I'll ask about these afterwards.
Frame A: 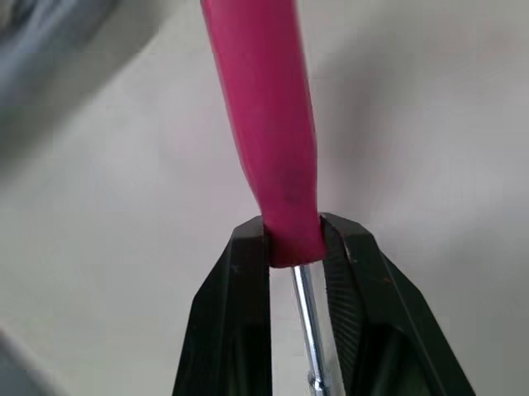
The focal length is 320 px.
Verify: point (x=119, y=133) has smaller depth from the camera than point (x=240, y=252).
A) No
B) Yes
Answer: A
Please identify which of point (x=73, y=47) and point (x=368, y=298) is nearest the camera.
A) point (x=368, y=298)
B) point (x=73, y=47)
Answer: A
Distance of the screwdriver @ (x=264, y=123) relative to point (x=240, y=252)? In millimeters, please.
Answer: 30 millimeters
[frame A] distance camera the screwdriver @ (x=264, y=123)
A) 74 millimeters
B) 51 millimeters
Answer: A
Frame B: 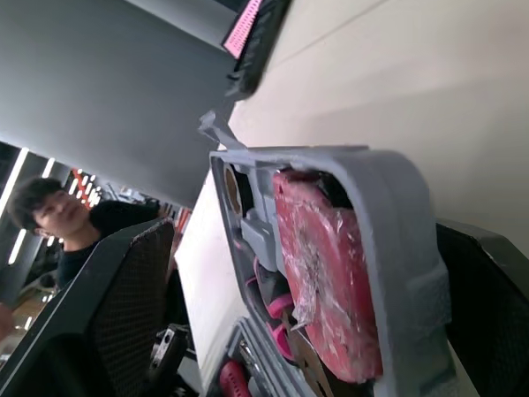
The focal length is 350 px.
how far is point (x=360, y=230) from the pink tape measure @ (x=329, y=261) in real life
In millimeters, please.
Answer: 11 millimeters
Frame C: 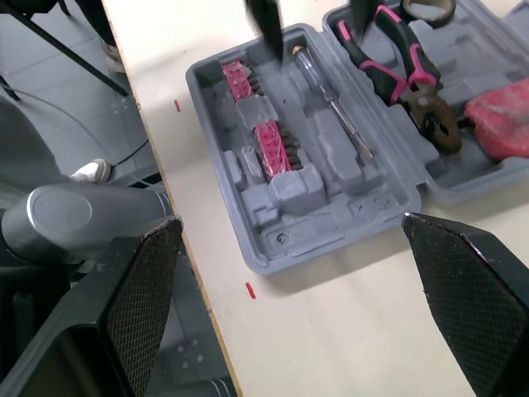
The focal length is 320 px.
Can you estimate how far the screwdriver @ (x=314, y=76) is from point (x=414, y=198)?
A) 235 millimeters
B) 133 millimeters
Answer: B
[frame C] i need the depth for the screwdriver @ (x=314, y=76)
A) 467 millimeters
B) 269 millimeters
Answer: B
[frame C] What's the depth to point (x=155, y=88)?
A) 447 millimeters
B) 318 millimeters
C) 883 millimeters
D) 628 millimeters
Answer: B
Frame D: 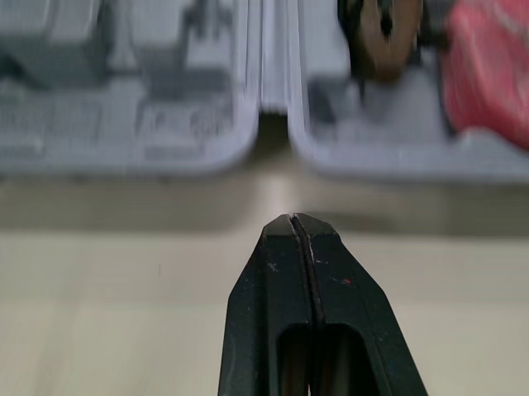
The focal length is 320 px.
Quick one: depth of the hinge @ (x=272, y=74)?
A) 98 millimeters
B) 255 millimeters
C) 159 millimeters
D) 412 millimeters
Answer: A
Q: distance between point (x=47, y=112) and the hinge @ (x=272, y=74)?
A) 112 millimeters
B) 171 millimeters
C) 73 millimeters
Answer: C
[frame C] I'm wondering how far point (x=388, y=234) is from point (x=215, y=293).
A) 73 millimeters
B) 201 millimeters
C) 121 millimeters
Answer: C
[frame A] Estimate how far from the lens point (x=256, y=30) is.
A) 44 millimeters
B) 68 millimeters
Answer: B
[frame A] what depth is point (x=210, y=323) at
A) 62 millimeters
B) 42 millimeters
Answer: A
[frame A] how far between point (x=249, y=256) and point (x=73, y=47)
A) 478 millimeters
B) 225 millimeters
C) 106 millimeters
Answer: C
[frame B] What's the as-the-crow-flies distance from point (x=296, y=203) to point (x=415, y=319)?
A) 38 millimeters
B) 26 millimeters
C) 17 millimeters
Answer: A
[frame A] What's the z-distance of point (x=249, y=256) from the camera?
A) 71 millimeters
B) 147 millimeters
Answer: A
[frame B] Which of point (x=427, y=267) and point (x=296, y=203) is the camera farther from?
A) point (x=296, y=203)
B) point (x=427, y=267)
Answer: A
